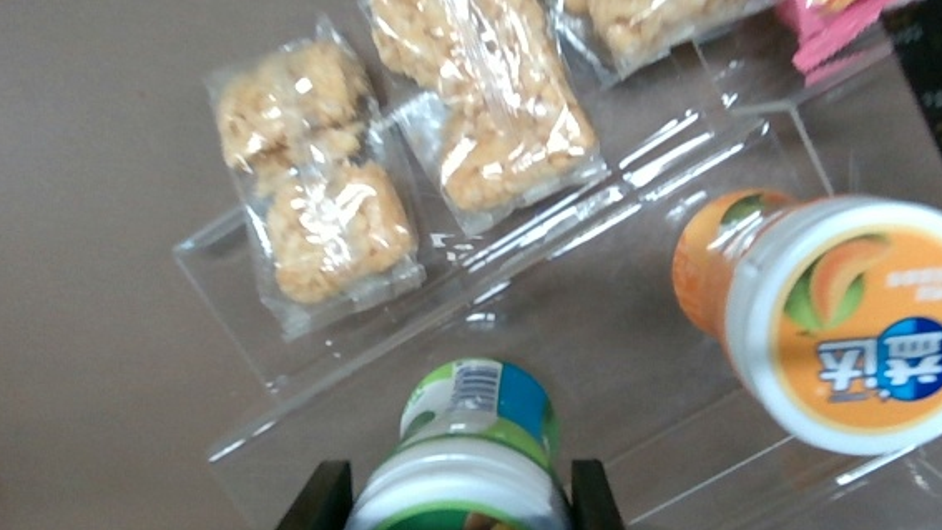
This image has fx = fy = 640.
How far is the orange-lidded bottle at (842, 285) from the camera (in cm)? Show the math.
Actual size ≈ 5.5 cm
Edge pixels: (832, 449), (848, 197)
Size in the image = √((848 - 832)² + (449 - 197)²) = 253 px
Distance = focal length × actual size / size in the image = 640 × 5.5 / 253 = 13.9 cm
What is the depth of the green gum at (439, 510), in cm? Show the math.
Actual size ≈ 4.5 cm
Edge pixels: (353, 510), (567, 510)
Size in the image = 567 - 353 = 214 px
Distance = focal length × actual size / size in the image = 640 × 4.5 / 214 = 13.5 cm
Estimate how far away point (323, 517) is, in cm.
12.2
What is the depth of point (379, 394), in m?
0.317
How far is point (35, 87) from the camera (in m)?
0.304
